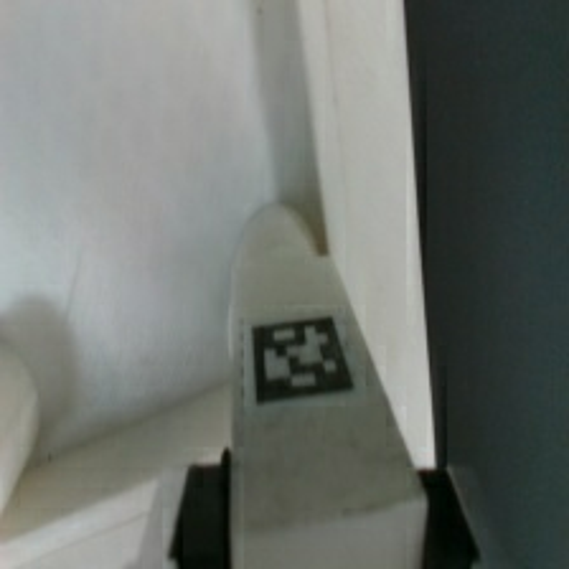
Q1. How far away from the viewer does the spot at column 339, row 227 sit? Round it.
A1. That's 12 cm.

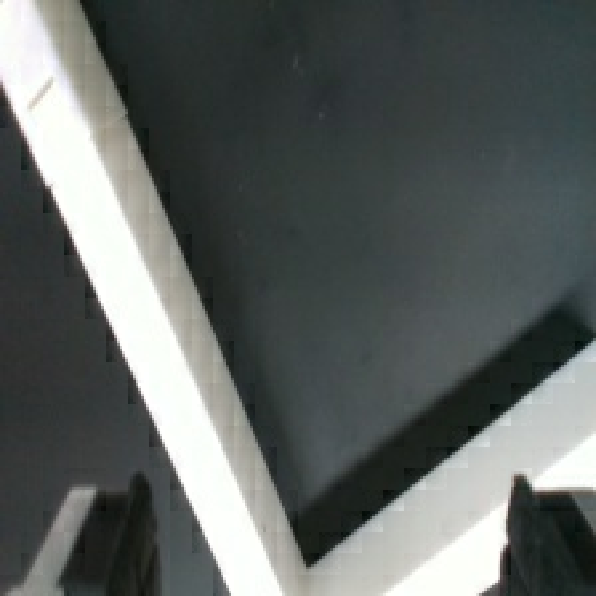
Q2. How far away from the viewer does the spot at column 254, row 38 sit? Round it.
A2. That's 17 cm.

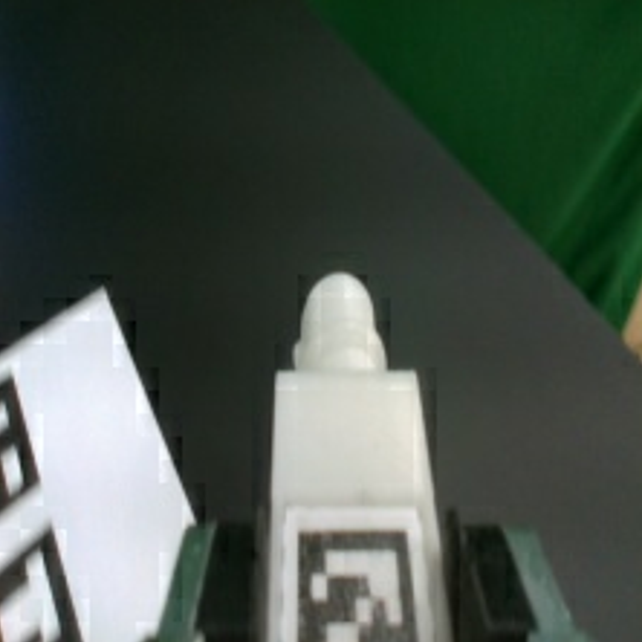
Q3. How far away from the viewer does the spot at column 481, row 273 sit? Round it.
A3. That's 31 cm.

